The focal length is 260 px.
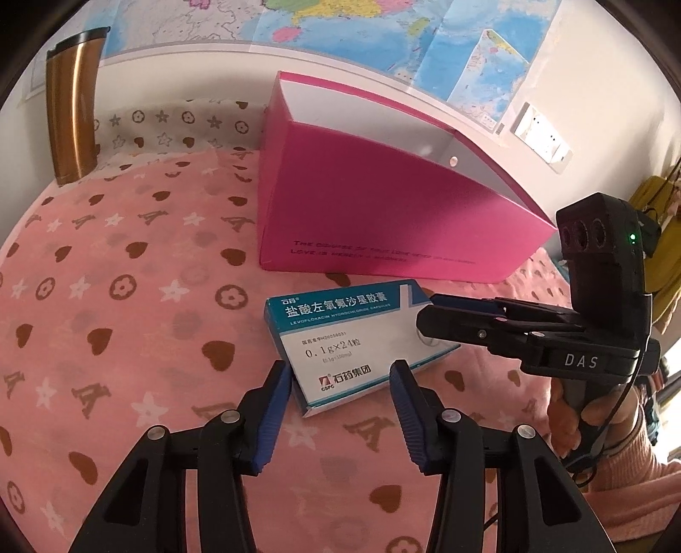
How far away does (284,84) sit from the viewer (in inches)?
9.10

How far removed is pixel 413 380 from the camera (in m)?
0.10

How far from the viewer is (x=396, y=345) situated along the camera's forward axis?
14.0cm

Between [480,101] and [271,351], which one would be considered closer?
[271,351]

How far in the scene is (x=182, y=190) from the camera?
19.7cm

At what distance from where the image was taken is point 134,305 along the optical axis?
12.1 cm

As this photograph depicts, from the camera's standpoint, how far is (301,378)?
0.11 metres

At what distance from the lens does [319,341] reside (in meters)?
0.13

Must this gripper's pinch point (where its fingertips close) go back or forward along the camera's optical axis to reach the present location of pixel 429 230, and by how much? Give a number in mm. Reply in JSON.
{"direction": "forward", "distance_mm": 45}

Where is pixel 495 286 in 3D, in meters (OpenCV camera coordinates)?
(0.180, -0.012, 0.267)

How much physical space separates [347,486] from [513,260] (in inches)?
10.31

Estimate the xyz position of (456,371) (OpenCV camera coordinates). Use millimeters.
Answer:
(83, 53, 170)

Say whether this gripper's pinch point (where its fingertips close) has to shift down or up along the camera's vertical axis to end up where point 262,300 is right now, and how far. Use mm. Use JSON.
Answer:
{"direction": "up", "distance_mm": 33}

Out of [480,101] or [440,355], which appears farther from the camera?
[480,101]

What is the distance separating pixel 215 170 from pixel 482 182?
0.33 metres

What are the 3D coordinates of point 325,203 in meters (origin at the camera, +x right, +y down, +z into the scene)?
(-0.009, -0.052, 0.139)

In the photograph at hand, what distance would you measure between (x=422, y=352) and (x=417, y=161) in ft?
0.35

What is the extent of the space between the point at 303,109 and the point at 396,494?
0.38m

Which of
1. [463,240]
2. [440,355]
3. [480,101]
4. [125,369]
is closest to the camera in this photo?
[125,369]

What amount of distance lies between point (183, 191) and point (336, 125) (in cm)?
21.5

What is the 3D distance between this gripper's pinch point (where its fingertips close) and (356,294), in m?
0.04

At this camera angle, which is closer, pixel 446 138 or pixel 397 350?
pixel 397 350

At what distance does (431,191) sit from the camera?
145 millimetres

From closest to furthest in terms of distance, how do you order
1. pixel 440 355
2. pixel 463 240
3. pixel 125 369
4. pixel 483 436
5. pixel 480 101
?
pixel 483 436, pixel 125 369, pixel 440 355, pixel 463 240, pixel 480 101

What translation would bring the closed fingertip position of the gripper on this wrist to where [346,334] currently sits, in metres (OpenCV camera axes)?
(0.003, -0.015, 0.003)

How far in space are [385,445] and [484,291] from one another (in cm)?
20.4

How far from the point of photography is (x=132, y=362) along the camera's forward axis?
10.2 cm
